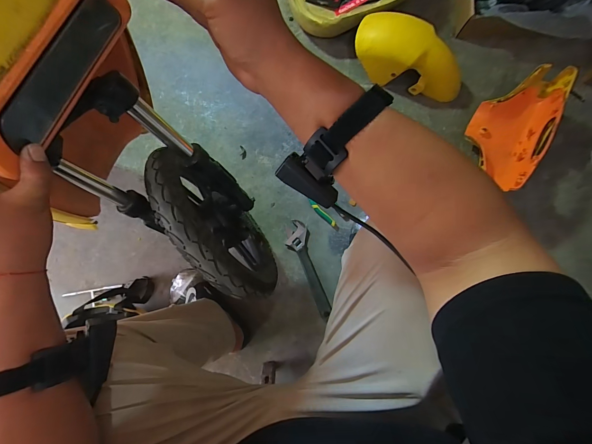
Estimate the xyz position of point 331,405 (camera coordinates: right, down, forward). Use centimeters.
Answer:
(4.5, 23.8, 36.3)

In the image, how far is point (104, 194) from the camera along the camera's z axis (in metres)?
0.435

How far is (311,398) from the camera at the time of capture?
0.394 m

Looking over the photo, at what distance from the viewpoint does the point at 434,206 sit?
8.88 inches

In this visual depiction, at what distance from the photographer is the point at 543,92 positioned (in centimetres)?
80.1

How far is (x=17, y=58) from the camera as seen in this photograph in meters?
0.228

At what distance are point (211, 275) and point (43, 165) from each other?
0.886 ft

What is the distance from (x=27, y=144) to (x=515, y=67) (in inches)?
46.34

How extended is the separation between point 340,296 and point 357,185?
0.196 meters

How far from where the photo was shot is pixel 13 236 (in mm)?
247

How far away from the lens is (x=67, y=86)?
0.889ft

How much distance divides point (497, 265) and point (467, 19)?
95.1 centimetres

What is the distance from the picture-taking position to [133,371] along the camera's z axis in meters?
0.364

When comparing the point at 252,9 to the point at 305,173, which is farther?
the point at 305,173

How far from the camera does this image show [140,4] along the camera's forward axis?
882mm

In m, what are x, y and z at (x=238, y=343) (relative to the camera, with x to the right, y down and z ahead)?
(-0.157, 0.325, 0.742)

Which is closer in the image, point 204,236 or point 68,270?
point 204,236

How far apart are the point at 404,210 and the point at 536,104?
0.839 m

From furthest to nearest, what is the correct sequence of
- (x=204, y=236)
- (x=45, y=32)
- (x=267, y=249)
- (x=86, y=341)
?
(x=267, y=249) > (x=204, y=236) > (x=86, y=341) > (x=45, y=32)

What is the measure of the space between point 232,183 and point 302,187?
0.292 metres

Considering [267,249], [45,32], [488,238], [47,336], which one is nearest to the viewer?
[488,238]

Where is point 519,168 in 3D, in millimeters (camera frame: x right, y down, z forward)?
(555, -132, 732)
